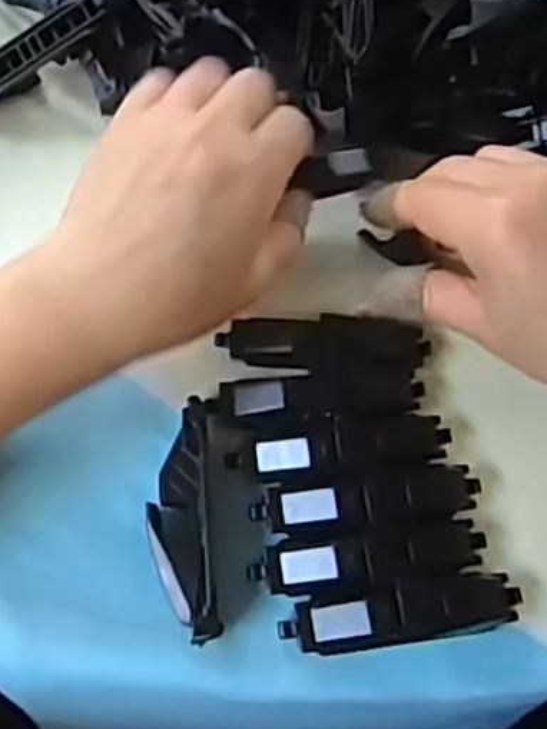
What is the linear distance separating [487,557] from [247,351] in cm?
11.2

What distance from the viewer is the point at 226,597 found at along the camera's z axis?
316 millimetres

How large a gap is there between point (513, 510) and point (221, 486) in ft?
0.36

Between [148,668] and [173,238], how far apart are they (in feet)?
0.47

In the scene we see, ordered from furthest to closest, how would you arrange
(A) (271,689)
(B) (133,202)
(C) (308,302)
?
(C) (308,302)
(A) (271,689)
(B) (133,202)

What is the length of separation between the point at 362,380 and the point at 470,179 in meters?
0.08

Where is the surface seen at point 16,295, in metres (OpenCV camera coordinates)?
(-0.083, -0.022, 0.277)

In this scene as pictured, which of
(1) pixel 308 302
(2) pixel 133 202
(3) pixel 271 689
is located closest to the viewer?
(2) pixel 133 202

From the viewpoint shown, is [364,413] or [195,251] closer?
[195,251]

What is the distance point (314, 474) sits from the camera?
32.1 centimetres

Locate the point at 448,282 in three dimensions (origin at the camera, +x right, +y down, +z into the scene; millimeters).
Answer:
(65, -31, 329)

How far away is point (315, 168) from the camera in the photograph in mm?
344

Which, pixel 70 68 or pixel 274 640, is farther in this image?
pixel 70 68

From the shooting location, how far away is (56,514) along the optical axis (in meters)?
0.31

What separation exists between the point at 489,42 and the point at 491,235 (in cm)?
14.1

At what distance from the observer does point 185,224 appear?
0.913 feet

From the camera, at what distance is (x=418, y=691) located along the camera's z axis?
0.32 meters

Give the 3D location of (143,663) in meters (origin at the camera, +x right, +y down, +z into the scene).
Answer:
(-0.043, 0.098, 0.304)

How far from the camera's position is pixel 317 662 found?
31.1 cm

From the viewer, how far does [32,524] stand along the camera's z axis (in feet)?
1.01

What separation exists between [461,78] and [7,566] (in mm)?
279

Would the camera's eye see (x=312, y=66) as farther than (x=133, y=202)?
Yes

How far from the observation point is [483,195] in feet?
0.98
